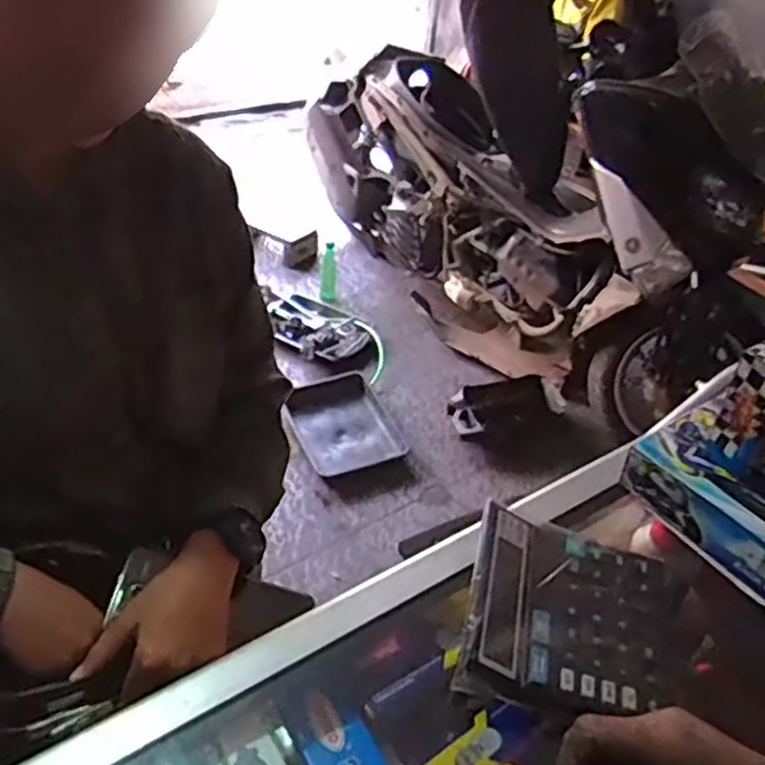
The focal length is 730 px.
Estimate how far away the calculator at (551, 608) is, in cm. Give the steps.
Endpoints: (460, 642), (675, 684)
True size ≈ 13.8 cm
Size in the image = sqrt((675 - 460)^2 + (684 - 642)^2) = 219 px
Depth = focal length * true size / size in the image = 730 * 13.8 / 219 = 46.0 cm
